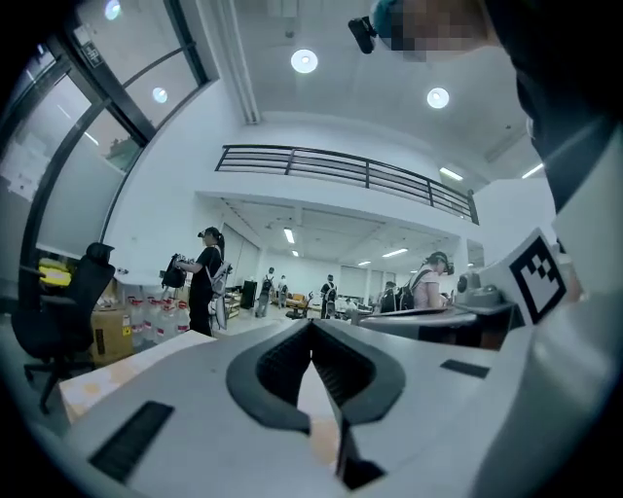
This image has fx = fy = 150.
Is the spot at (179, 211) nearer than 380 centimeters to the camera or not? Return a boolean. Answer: True
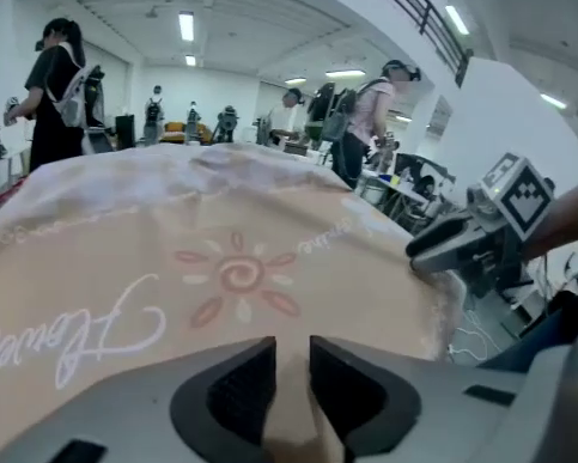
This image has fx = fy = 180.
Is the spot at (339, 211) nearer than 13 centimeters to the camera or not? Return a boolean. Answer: False
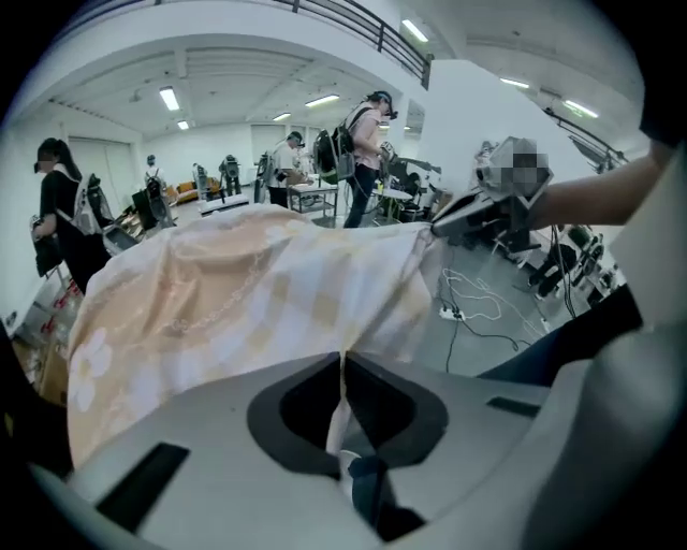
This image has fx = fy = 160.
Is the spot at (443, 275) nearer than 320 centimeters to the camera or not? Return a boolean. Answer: True
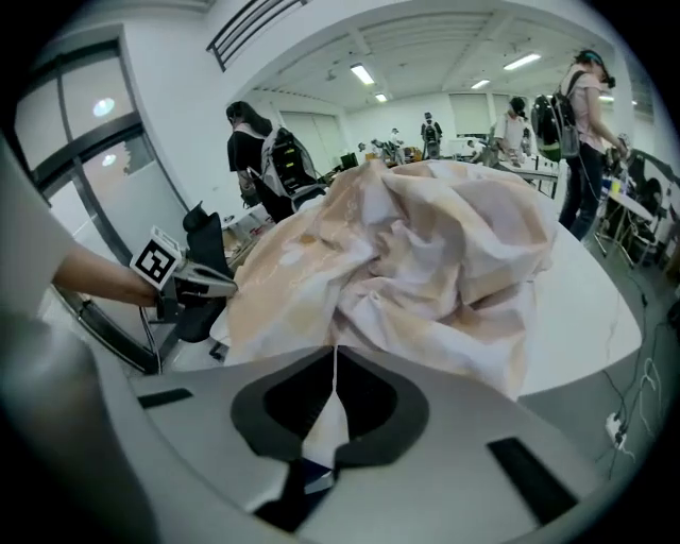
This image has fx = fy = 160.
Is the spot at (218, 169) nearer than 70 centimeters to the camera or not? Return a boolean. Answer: False
